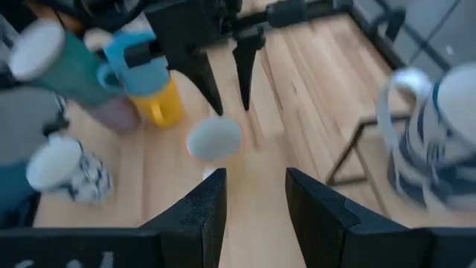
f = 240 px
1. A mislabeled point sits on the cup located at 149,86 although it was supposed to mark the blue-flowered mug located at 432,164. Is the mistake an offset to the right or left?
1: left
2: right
1
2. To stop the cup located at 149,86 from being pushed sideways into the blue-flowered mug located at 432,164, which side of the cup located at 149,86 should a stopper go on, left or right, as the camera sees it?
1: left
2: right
2
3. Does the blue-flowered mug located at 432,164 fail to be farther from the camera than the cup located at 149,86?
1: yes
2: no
1
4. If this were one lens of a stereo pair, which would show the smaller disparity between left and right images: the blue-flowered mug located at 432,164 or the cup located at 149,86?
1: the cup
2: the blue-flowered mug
1
